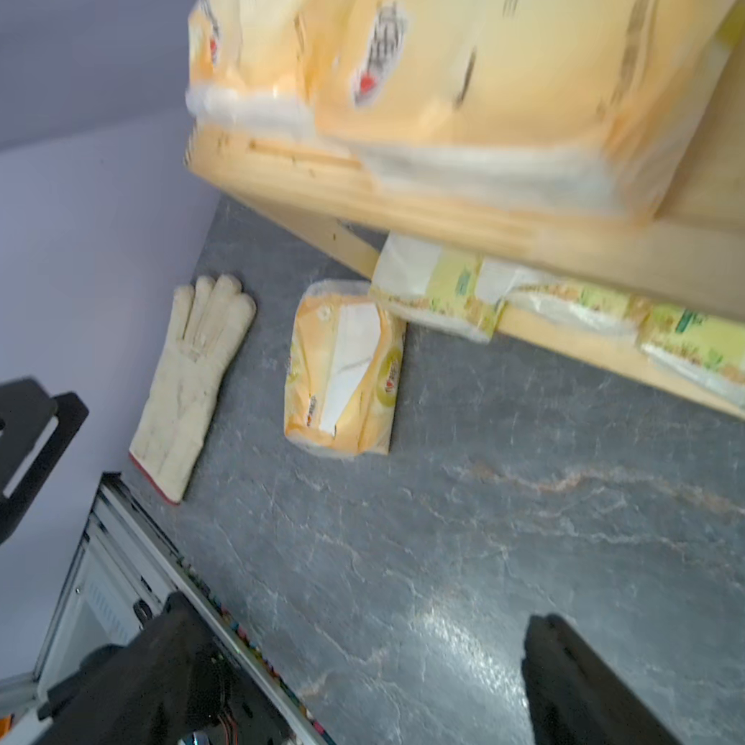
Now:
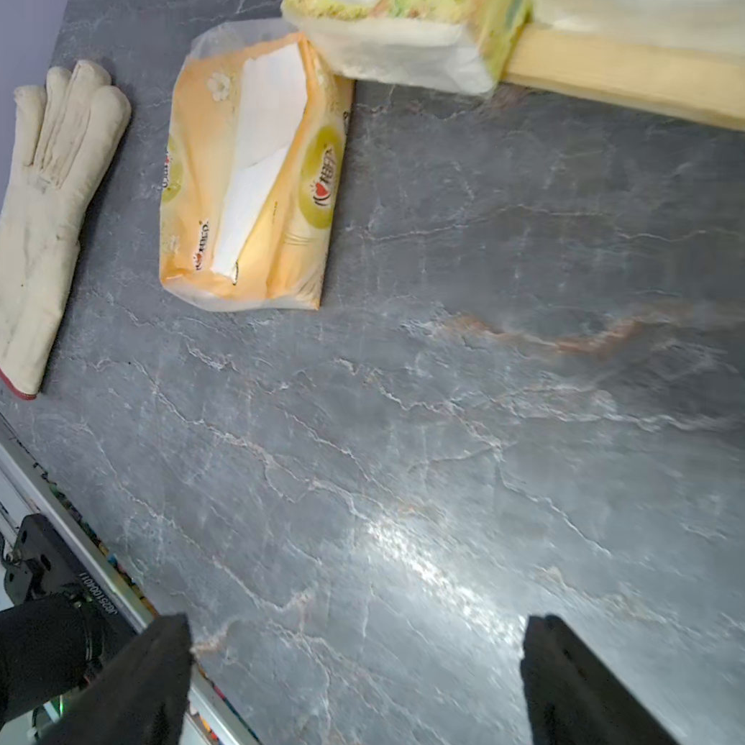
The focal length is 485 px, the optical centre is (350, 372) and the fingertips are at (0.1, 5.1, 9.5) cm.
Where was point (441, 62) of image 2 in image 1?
[458, 330]
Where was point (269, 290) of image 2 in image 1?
[359, 448]
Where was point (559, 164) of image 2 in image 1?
[533, 376]
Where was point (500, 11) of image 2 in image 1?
[489, 310]
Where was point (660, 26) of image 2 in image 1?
[571, 328]
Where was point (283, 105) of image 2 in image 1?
[366, 335]
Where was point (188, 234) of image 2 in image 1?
[302, 403]
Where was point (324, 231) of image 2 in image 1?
[391, 407]
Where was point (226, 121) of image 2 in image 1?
[328, 334]
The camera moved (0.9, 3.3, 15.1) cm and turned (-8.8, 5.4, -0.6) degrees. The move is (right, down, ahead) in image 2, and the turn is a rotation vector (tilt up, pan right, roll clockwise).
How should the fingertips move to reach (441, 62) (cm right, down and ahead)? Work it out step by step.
Match in image 1: (458, 330)
Lens distortion: small, but non-square pixels can throw off triangulation
Depth by eye ≈ 18.8 cm
Right of the camera ≈ 3.5 cm
Down from the camera ≈ -11.2 cm
From the fingertips = (right, down, depth) − fingertips = (3.5, -11.2, 18.8) − (0.1, 5.1, 9.5) = (3.4, -16.3, 9.3) cm
If I closed now, would that point be between the fingertips? no
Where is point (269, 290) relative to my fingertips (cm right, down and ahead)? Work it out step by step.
Match in image 1: (359, 448)
Lens distortion: small, but non-square pixels can throw off triangulation
Depth by eye ≈ 23.6 cm
Right of the camera ≈ -3.9 cm
Down from the camera ≈ -3.7 cm
From the fingertips = (right, down, depth) − fingertips = (-3.9, -3.7, 23.6) − (0.1, 5.1, 9.5) = (-4.0, -8.8, 14.1) cm
If I closed now, would that point be between the fingertips? no
